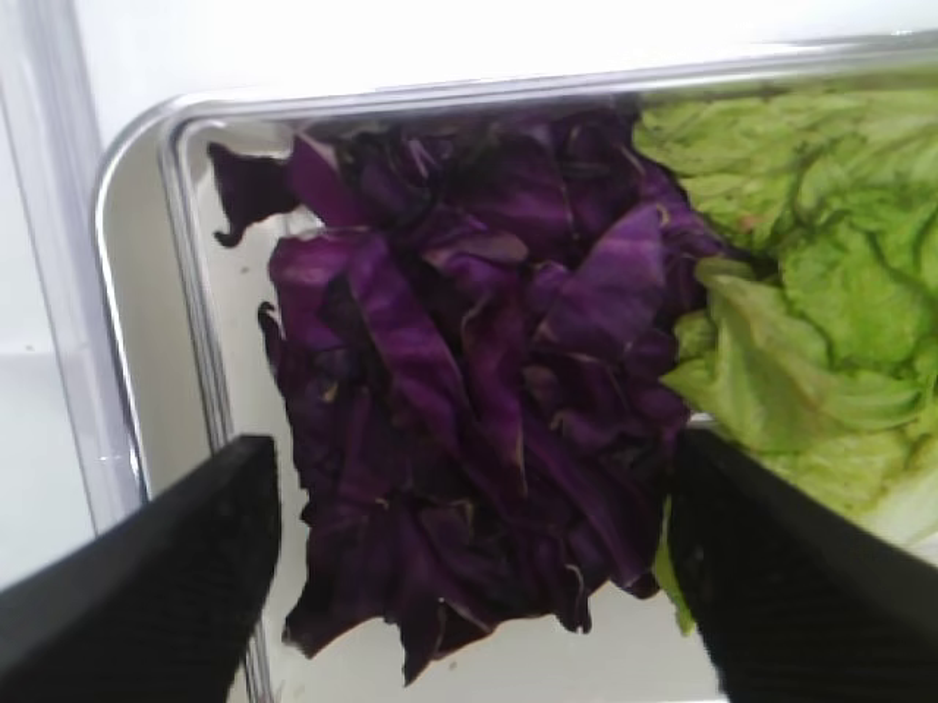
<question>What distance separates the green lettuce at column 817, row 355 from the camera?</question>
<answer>15.7 cm</answer>
